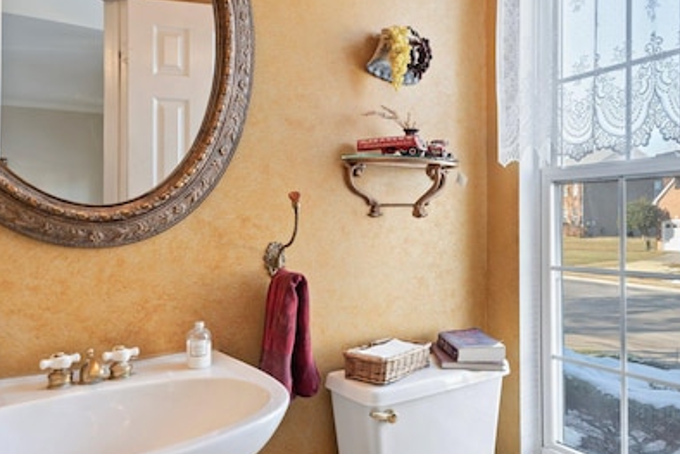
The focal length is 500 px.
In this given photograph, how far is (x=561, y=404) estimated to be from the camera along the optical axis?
5.48 feet

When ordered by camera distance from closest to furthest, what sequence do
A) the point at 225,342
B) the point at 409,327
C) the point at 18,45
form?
the point at 18,45 < the point at 225,342 < the point at 409,327

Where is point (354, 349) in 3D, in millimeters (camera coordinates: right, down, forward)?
(50, 363, 1474)

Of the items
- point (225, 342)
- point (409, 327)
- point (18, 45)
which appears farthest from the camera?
point (409, 327)

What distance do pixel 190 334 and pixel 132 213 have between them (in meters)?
0.32

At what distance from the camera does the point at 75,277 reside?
1209 millimetres

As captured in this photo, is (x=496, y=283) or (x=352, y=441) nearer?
(x=352, y=441)

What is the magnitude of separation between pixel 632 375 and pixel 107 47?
170 cm

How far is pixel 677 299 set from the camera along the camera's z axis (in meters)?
1.32

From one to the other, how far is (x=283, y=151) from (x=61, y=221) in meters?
0.57

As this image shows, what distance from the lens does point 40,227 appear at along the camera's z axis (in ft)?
3.81

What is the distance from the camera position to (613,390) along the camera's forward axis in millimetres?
1490

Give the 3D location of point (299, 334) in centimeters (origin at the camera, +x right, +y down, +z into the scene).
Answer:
(-10, 28, 134)

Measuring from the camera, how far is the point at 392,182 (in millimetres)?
1619

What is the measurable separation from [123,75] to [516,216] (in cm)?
126

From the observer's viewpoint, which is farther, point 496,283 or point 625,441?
point 496,283

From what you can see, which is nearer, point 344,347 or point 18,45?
point 18,45

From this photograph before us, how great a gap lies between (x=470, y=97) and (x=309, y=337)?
1.05 m

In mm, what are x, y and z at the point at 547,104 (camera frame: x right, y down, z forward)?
(662, -389, 1503)

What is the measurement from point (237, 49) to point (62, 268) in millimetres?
686

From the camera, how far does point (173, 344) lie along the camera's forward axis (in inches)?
51.4

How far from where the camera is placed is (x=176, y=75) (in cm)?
132

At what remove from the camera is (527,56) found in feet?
5.11
